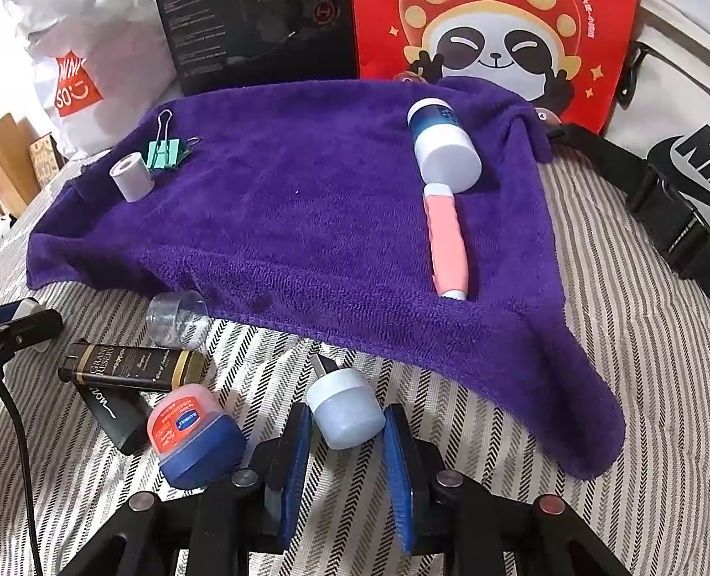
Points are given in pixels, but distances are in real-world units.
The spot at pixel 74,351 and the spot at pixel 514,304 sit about 20.0 cm from each other.
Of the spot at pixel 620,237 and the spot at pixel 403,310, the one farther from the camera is the spot at pixel 620,237.
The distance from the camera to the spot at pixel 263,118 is 27.1 cm.
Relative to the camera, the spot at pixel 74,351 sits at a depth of 12.6 cm.
